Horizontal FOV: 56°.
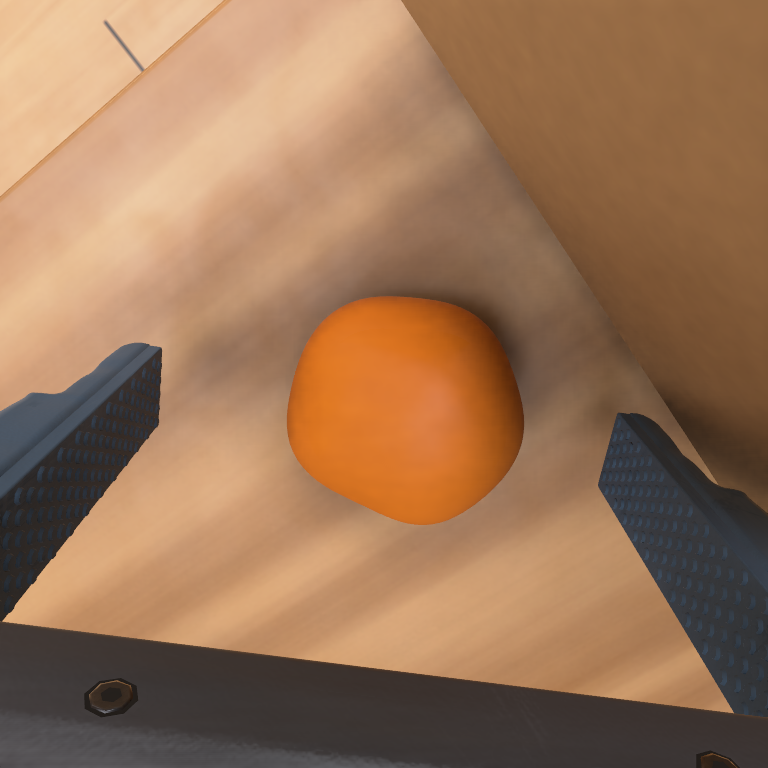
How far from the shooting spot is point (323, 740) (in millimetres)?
66

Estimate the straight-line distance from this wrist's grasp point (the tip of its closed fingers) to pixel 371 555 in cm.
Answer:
6.7

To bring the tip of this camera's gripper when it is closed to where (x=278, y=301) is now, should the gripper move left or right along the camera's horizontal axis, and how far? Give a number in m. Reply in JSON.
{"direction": "left", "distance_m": 0.033}

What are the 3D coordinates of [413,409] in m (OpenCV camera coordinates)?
(0.008, 0.007, 0.185)

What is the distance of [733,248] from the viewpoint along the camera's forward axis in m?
0.111

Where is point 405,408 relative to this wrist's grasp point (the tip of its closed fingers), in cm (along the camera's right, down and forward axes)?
(0.5, -0.4, -2.3)

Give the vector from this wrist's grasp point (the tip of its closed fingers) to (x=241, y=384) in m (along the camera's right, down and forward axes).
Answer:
(-0.046, -0.010, 0.024)

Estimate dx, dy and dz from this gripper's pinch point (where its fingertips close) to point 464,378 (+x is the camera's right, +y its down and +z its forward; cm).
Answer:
(2.0, -1.1, -2.1)

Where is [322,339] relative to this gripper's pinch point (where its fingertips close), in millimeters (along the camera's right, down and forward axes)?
(-18, -22, -11)

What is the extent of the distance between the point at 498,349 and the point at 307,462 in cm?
6.2

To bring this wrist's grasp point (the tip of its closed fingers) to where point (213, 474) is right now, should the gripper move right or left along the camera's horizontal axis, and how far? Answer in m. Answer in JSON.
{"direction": "left", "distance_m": 0.058}

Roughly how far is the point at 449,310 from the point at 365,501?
58 mm

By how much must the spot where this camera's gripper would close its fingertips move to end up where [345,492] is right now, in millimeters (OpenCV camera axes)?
(-12, 21, -4)

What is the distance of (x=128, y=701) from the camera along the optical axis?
0.220 ft

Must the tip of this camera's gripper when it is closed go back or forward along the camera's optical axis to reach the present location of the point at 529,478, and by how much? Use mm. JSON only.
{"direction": "forward", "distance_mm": 34}

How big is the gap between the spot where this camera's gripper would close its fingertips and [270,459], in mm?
53

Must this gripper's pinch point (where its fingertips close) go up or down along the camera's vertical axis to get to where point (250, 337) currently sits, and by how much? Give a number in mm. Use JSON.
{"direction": "up", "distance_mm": 24}

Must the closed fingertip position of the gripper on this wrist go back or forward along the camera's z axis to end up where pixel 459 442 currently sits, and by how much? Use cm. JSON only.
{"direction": "back", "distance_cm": 2.2}

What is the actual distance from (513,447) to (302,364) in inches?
2.45

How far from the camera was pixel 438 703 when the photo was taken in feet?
0.239
